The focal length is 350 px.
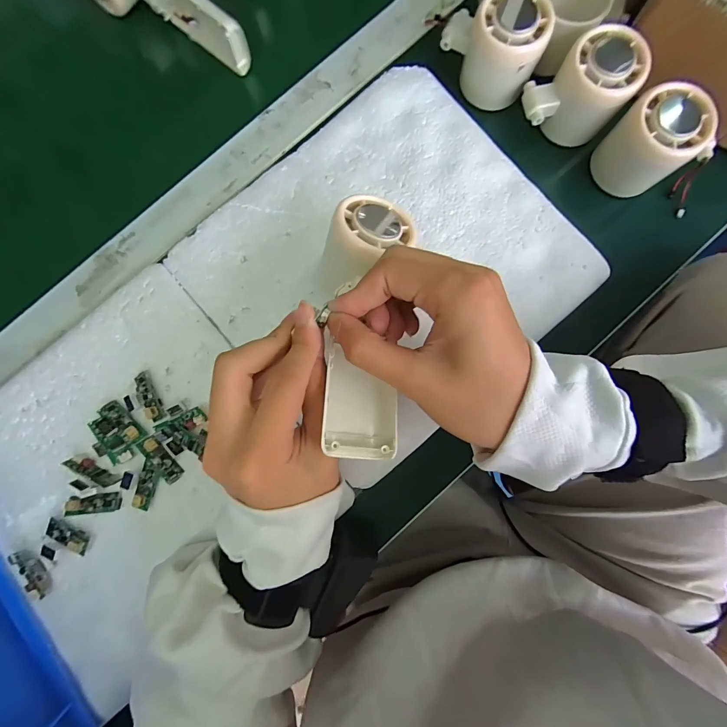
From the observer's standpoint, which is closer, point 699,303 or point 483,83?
point 699,303

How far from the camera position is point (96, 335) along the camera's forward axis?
0.27 metres

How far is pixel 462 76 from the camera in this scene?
0.29 m

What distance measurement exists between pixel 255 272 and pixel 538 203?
23.8cm

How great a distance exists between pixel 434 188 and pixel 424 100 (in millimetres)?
76

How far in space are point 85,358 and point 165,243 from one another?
0.368 feet

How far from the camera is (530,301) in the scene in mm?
279

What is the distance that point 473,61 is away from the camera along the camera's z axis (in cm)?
27.3

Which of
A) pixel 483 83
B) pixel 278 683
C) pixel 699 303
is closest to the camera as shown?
pixel 278 683

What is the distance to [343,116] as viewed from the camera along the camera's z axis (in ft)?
0.97

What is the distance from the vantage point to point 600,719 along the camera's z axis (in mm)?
163

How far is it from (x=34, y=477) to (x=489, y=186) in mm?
430

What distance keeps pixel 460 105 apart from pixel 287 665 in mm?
438

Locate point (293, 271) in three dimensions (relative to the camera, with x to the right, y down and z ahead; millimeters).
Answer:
(-57, -75, 282)

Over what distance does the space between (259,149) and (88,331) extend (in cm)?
20.6

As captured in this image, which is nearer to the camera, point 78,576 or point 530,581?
point 78,576

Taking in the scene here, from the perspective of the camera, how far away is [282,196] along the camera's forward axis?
284mm

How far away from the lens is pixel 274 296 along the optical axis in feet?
0.92

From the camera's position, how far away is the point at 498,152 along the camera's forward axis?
286 mm

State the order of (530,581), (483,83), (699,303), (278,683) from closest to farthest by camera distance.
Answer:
(278,683), (699,303), (483,83), (530,581)

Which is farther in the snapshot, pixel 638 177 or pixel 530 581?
pixel 530 581

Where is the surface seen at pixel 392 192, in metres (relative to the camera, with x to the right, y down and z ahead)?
(0.024, -0.141, 0.286)

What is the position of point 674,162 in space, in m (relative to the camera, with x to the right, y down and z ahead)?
(0.224, -0.145, 0.250)
